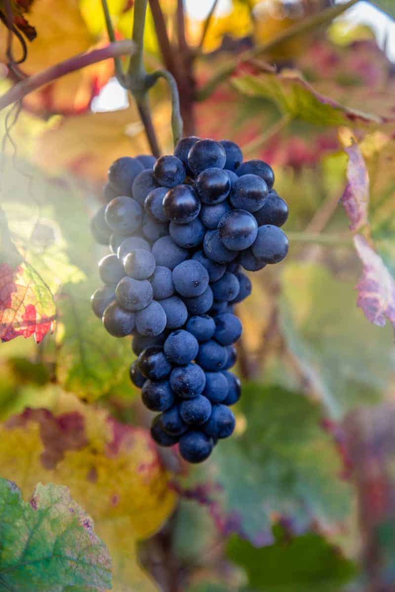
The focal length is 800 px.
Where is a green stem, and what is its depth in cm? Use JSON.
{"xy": [174, 102], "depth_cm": 30.0}
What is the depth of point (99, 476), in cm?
36.3
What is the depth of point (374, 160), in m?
0.373
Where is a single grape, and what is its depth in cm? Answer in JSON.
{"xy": [237, 230], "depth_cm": 27.3}
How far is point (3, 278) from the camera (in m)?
0.289
